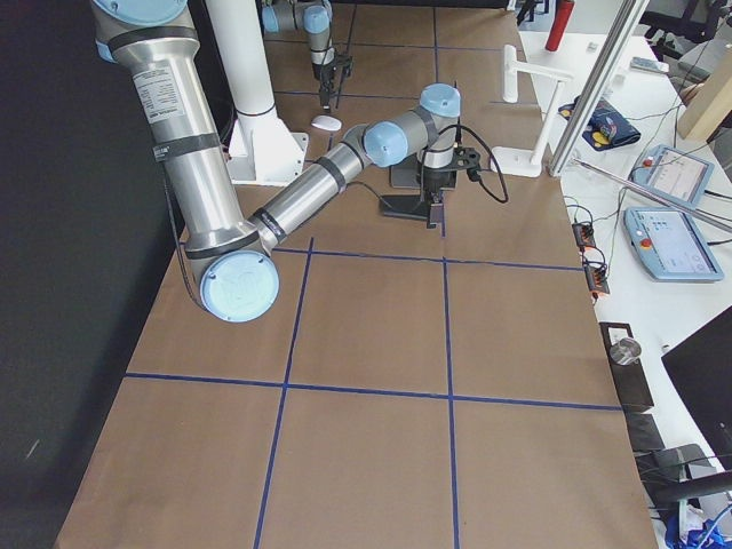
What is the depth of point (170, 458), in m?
0.93
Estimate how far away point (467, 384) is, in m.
1.02
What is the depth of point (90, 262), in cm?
100.5
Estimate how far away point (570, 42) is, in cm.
215.4
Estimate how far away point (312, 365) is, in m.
1.06
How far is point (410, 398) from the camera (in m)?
1.00
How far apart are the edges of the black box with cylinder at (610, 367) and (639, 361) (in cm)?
9.4
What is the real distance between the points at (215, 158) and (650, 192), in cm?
152.4
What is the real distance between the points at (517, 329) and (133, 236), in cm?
109.5
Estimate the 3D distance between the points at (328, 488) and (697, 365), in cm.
83.5
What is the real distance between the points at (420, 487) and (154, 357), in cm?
71.1
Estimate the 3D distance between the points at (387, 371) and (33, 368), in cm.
75.2
